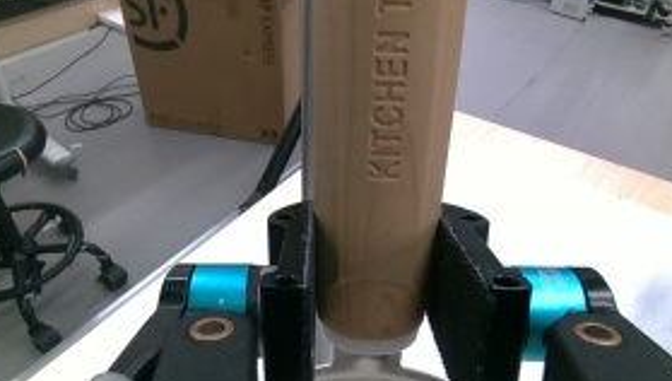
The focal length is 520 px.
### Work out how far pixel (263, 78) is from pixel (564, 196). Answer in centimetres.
120.7 cm.

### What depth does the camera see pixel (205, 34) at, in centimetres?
160.2 cm.

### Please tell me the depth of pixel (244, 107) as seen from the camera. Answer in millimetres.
1731 mm.

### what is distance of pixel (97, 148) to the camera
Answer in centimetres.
173.8 cm.

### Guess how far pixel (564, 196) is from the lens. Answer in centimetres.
60.6 cm.

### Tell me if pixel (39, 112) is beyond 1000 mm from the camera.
Yes.

